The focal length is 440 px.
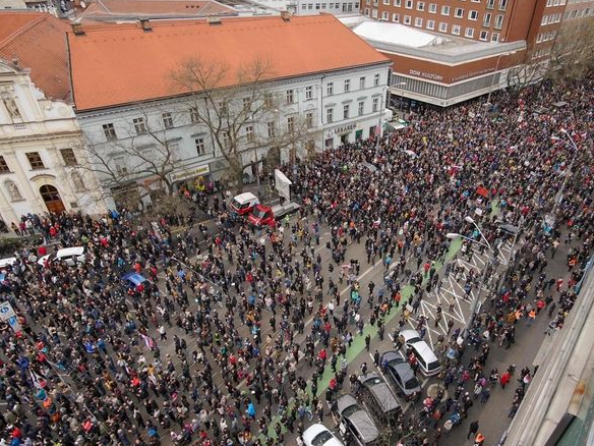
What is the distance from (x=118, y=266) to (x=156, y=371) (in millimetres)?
8077

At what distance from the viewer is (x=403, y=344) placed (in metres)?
19.3

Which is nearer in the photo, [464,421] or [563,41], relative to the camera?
[464,421]

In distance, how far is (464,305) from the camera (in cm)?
2261

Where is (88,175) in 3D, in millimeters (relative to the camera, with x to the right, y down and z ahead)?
(-13966, -3041, 28544)

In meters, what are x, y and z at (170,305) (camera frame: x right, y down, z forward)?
(-6.36, 4.19, 21.11)

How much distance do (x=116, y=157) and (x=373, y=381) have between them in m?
21.7

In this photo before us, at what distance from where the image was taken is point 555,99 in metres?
50.3

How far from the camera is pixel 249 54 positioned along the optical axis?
33975mm

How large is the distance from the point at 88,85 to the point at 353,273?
20.4m

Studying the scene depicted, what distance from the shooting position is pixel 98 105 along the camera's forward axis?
88.7 feet

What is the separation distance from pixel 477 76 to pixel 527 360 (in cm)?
3704

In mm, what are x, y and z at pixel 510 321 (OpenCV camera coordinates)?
(9748, 4630, 20504)

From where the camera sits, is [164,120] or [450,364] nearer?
[450,364]

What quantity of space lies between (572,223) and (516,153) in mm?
9804

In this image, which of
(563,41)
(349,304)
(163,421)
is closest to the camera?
(163,421)

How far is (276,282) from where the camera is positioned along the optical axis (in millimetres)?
22623

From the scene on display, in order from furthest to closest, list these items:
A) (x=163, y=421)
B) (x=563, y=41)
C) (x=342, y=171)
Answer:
(x=563, y=41) → (x=342, y=171) → (x=163, y=421)

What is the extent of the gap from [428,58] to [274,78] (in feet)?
66.1

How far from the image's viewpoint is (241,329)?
20914 millimetres

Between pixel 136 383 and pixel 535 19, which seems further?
pixel 535 19

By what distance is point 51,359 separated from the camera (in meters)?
18.2

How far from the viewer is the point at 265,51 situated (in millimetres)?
34663
